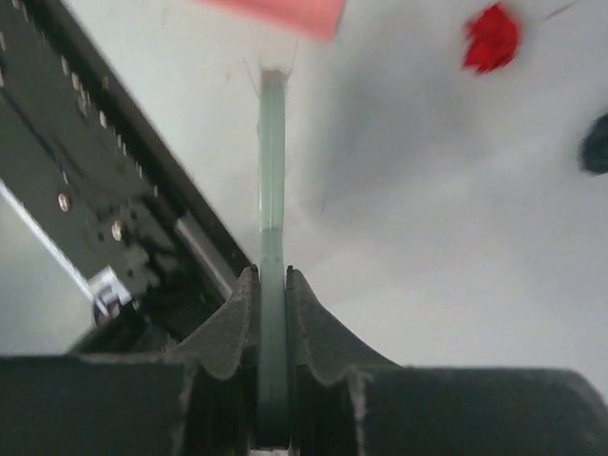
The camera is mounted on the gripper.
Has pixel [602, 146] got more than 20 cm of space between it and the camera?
Yes.
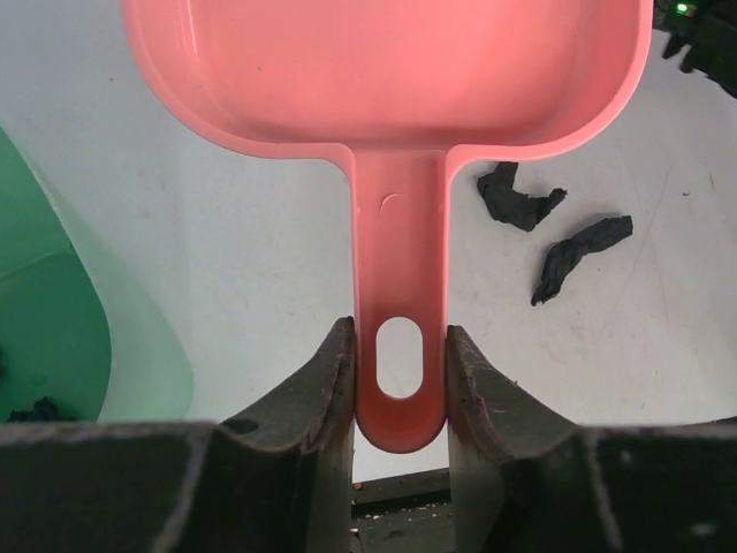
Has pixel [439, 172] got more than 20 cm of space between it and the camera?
No.
